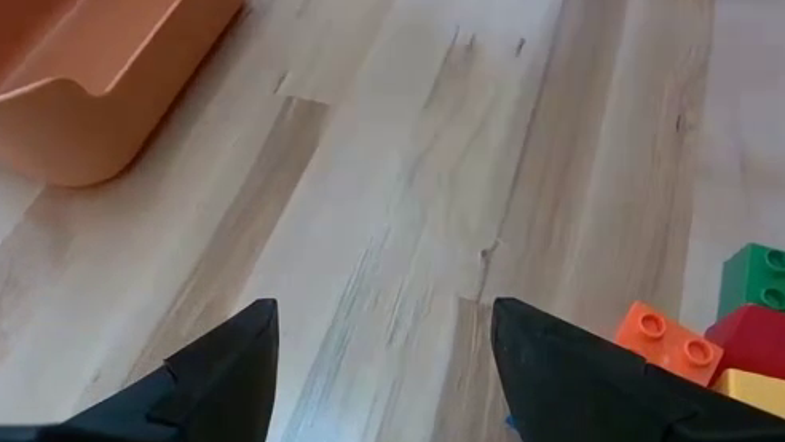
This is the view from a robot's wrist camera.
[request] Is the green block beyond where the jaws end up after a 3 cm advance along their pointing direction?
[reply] Yes
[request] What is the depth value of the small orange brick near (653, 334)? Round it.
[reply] Around 18 cm
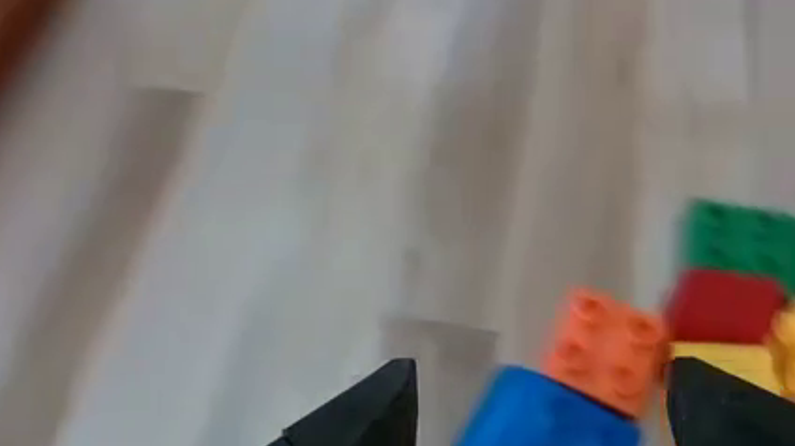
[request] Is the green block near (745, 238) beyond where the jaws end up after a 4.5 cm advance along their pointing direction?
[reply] Yes
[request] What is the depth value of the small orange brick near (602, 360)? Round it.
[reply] Around 18 cm
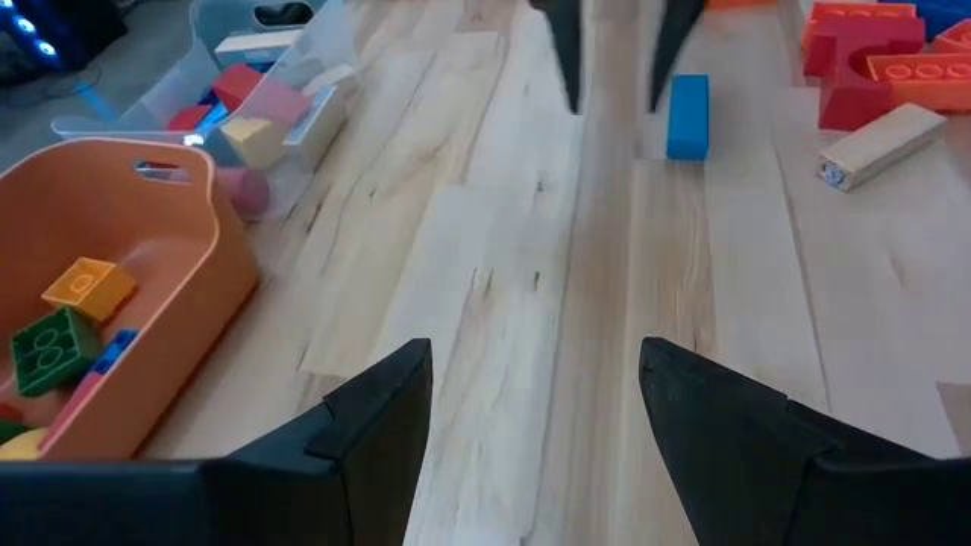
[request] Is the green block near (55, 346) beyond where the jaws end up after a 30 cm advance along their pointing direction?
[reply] No
